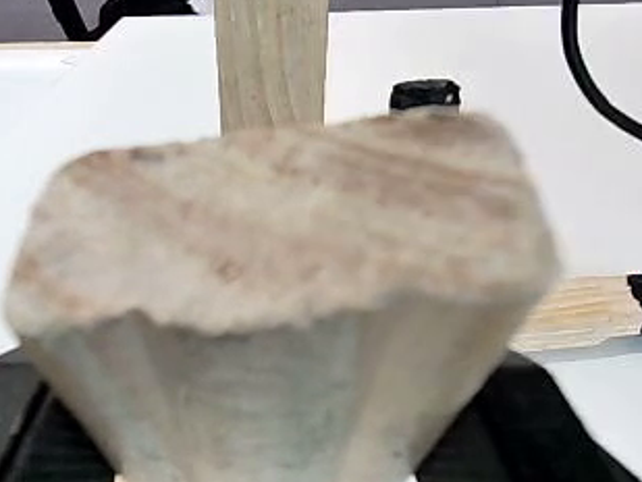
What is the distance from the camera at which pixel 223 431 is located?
6.4 centimetres

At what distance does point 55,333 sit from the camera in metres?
0.05

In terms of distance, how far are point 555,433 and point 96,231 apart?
51mm

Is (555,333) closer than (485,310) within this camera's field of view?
No

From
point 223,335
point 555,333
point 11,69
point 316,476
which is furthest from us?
point 11,69

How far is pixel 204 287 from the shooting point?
2.17 inches

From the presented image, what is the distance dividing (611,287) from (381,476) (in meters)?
0.27

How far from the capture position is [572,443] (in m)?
0.07

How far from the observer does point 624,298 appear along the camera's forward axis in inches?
12.21

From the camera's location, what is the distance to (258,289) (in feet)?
0.18

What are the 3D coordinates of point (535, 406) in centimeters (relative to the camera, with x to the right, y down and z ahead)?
(2.3, 1.8, 6.9)

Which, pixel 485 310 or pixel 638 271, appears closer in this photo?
pixel 485 310

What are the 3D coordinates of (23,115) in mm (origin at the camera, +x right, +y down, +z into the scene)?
(-224, -95, 465)

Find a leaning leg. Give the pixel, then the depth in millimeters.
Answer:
(285, 318), 53 millimeters

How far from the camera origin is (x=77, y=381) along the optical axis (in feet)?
0.20

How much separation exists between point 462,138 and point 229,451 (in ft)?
0.14

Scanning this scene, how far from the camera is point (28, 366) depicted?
0.07 meters
